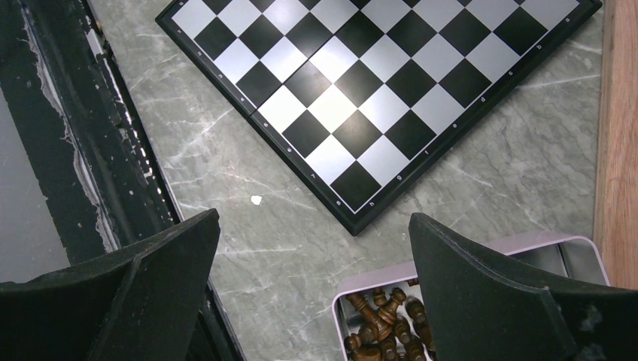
the board seen at (362, 80) distance along gripper axis (mm):
167
left or right the board seen at (362, 80):
right
